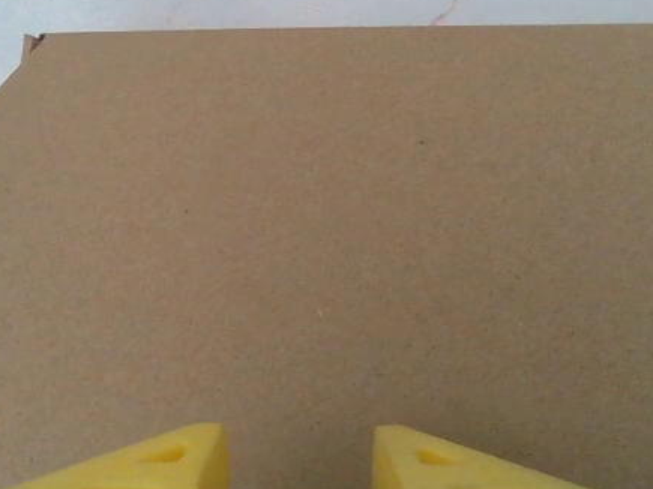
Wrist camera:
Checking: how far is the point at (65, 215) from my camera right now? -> 16.7 cm
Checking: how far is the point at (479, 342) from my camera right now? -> 11.4 cm
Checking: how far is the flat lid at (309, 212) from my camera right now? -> 14.5 cm
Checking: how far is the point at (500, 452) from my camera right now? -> 10.1 cm
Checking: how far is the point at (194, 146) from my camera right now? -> 17.2 cm
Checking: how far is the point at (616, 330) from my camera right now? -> 11.1 cm
